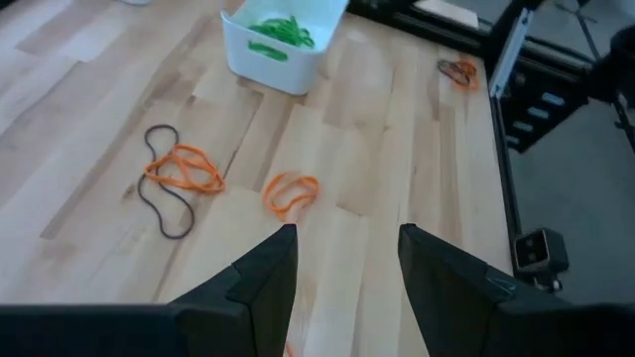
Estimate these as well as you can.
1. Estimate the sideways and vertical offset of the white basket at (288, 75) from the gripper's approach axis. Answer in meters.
left: 0.05, up: 0.04
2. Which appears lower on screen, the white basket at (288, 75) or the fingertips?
the fingertips
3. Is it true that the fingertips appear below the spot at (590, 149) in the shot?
yes
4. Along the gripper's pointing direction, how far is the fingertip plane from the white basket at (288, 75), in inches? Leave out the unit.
14
